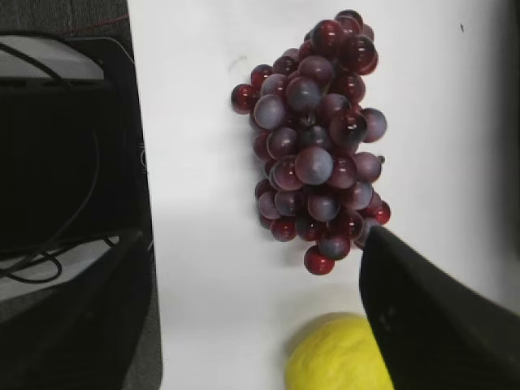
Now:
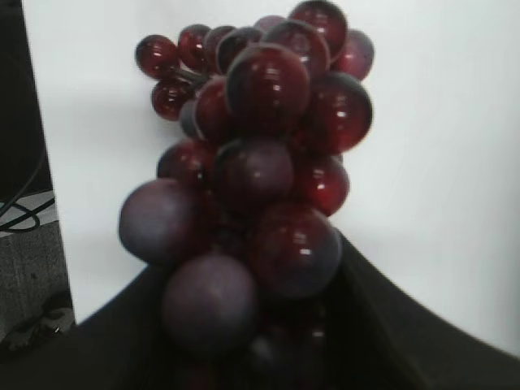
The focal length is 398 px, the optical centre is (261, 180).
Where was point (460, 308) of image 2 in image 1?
[454, 254]
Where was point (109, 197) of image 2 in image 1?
[182, 174]
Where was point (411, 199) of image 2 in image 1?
[408, 166]
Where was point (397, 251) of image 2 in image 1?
[402, 208]
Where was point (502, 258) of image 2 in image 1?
[479, 210]
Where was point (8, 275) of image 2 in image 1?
out of view
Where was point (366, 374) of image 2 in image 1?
on the gripper
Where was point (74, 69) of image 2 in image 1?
[163, 78]
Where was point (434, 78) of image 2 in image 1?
[414, 79]
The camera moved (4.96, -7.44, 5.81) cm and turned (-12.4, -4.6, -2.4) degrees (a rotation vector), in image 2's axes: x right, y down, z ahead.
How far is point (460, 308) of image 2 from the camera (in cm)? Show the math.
In image 1: (454, 254)
Lens distortion: small
Without the rotation = (454, 254) rotated by (12.4, 4.6, 2.4) degrees = (489, 177)
Shift in y = 177 - 308 = -131 px
Pixels from centre = 177 - 180 = -3 px
Depth = (focal length · move down - pixels from centre · move ahead) / shift = (398 · (-7.44) - (-3) · 5.81) / (-131) = (-2961.12 - (-17.43)) / (-131) = -2943.69 / (-131) = 22.5 cm
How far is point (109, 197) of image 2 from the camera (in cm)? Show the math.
In image 1: (182, 174)
Lens distortion: small
Without the rotation = (182, 174) rotated by (12.4, 4.6, 2.4) degrees = (215, 84)
Shift in y = 84 - 197 = -113 px
Pixels from centre = 84 - 180 = -96 px
Depth = (focal length · move down - pixels from centre · move ahead) / shift = (398 · (-7.44) - (-96) · 5.81) / (-113) = (-2961.12 - (-557.76)) / (-113) = -2403.36 / (-113) = 21.3 cm
